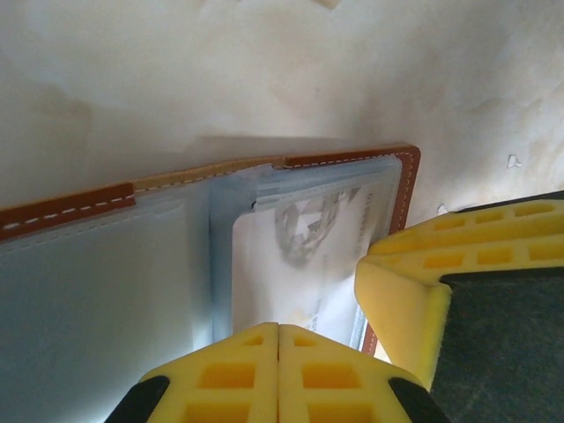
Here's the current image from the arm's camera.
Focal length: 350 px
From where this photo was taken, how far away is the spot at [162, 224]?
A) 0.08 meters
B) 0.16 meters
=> A
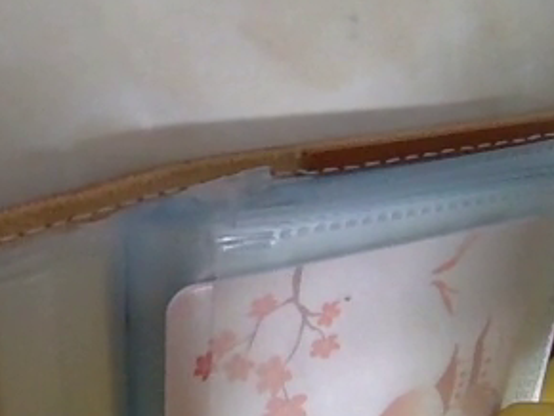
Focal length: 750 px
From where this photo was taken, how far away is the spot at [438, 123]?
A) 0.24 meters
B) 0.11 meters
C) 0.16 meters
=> B
